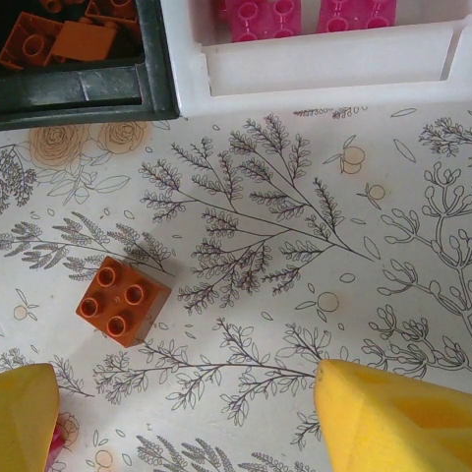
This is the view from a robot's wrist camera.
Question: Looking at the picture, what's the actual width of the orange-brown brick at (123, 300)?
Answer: 34 mm.

